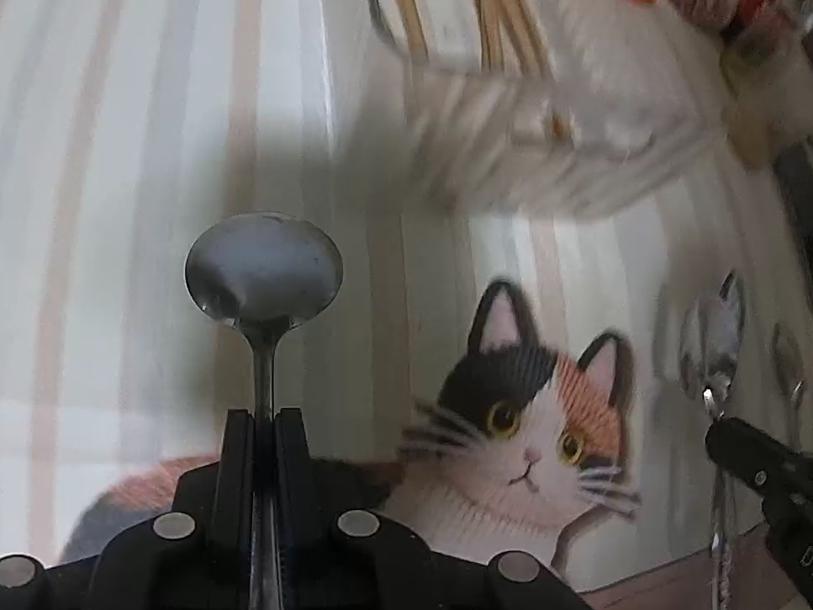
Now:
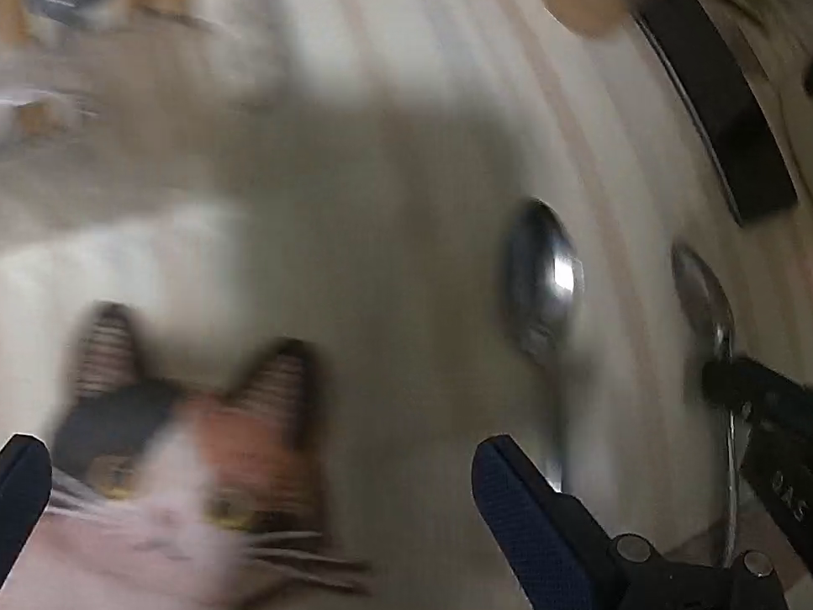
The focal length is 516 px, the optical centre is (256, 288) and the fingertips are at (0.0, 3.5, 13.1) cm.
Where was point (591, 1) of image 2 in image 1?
[756, 143]
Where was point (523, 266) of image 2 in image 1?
[716, 316]
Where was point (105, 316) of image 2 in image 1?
[497, 290]
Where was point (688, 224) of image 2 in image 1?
[787, 308]
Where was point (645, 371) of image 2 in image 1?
[764, 408]
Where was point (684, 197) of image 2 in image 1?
[787, 289]
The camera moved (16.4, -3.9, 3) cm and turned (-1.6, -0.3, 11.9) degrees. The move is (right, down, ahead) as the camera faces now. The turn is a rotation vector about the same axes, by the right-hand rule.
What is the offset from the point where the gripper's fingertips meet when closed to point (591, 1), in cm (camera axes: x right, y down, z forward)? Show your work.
Same point in image 1: (756, 143)
Lens distortion: too large to triangulate
Depth ~ 18.6 cm
Right of the camera ~ 16.7 cm
Down from the camera ~ -14.3 cm
From the fingertips = (right, down, depth) - fingertips = (16.7, -14.3, 18.6) - (0.0, 3.5, 13.1) = (16.7, -17.8, 5.5) cm
Would closing now pinch that exact spot? no
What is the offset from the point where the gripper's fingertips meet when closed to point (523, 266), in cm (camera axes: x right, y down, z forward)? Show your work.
Same point in image 1: (716, 316)
Lens distortion: too large to triangulate
Depth ~ 16.8 cm
Right of the camera ~ 9.6 cm
Down from the camera ~ -0.8 cm
From the fingertips = (right, down, depth) - fingertips = (9.6, -0.8, 16.8) - (0.0, 3.5, 13.1) = (9.6, -4.3, 3.7) cm
Would closing now pinch that exact spot? no
